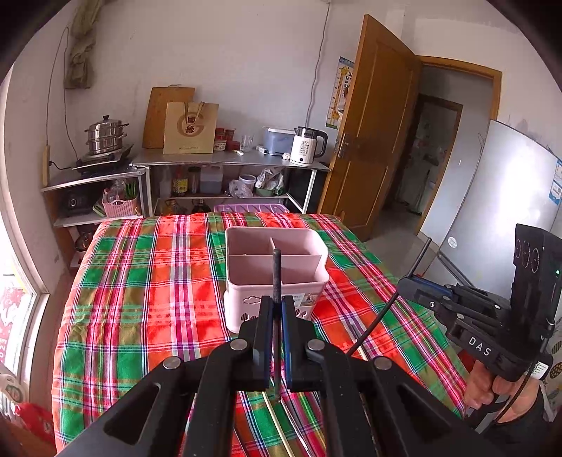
From the look of it, point column 163, row 246 is 45.7 centimetres from the camera.
In the comparison between point column 318, row 380 and point column 116, row 334, the closer to the camera is point column 318, row 380.
The camera's distance to point column 141, row 262 comes out to 40.1 centimetres.
Seen from the camera, point column 395, row 122 lies at a depth of 135.0 centimetres.
